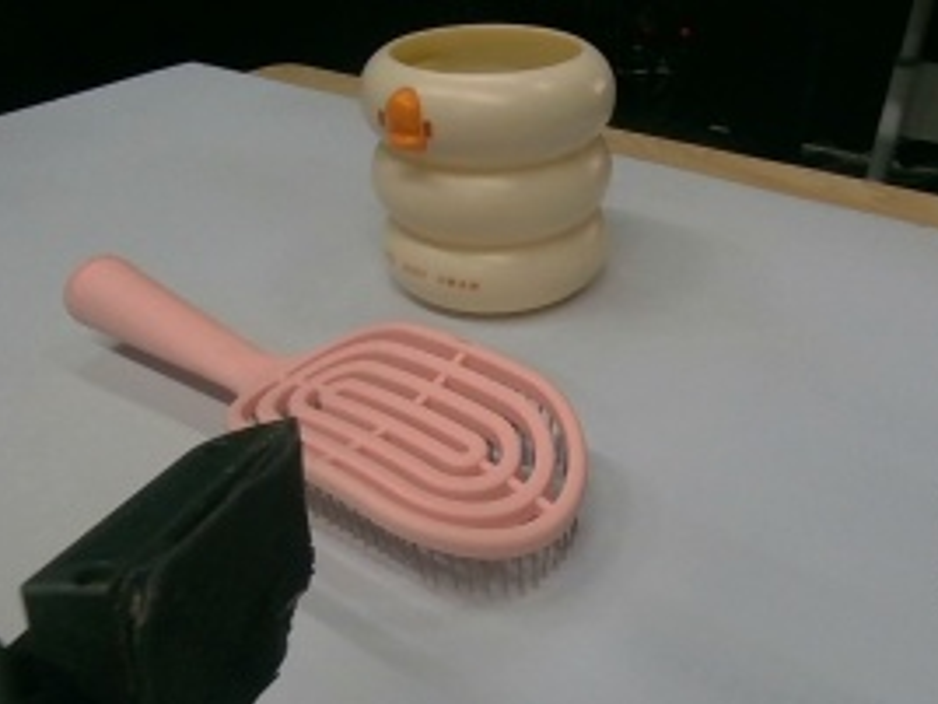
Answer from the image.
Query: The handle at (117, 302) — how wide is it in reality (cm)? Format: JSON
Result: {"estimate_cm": 2.3}
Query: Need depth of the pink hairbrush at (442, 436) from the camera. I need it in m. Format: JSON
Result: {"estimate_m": 0.225}
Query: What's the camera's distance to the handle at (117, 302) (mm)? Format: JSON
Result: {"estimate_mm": 283}
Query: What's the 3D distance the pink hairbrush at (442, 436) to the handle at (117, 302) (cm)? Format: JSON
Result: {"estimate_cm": 15.0}
